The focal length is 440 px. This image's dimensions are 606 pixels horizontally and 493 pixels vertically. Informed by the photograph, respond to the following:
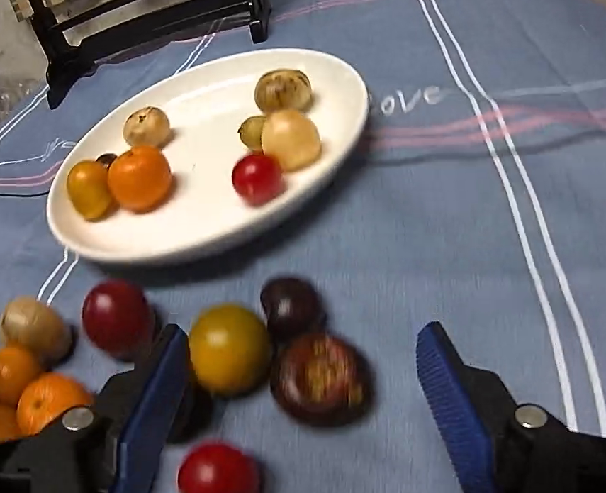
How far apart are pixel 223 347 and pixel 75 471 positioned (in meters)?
0.113

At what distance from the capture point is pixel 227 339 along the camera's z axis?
0.574 feet

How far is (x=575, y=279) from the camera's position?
182mm

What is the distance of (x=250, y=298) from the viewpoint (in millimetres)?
227

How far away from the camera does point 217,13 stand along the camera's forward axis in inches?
21.58

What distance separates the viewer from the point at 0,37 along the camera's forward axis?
4.005ft

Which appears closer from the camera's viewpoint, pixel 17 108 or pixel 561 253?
pixel 561 253

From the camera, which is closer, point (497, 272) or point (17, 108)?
point (497, 272)

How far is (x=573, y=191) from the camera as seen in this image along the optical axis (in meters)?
0.215

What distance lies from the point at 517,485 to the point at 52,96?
0.706 meters

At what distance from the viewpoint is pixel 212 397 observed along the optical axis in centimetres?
19.1

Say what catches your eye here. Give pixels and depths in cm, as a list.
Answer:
- small red tomato (218, 477): 14.2 cm
- white oval ceramic plate (196, 240): 21.9 cm
- yellow round fruit (229, 349): 17.4 cm
- dark purple-brown round fruit (322, 379): 16.7 cm

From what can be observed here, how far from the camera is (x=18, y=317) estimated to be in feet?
0.665

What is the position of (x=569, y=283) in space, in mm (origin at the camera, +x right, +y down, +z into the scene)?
(128, 19, 182)

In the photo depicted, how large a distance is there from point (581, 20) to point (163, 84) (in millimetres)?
444

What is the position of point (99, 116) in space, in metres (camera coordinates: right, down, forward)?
(-0.235, -0.147, 0.449)

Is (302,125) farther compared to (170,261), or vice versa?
(302,125)

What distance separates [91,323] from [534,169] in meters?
0.264
